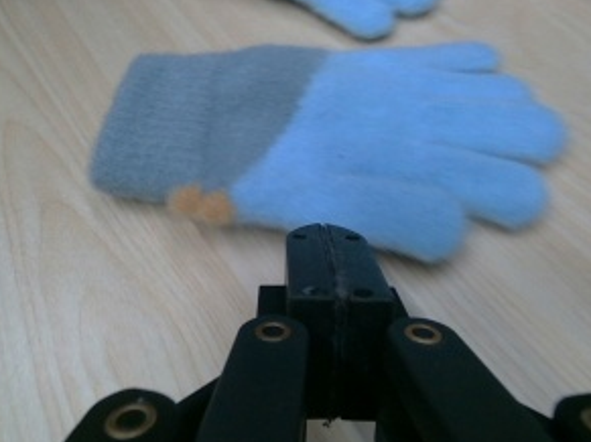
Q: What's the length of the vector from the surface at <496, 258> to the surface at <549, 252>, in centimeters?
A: 1.4
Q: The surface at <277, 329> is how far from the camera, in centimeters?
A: 6.9
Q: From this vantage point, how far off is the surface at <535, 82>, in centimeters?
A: 15.3
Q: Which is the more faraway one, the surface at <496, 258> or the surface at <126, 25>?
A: surface at <126, 25>
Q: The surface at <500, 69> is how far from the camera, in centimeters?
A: 15.7
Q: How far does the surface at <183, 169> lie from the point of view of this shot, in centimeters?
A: 12.4
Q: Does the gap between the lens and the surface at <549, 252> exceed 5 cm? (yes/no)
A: yes
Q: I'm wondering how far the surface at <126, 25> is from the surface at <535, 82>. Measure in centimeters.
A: 15.7
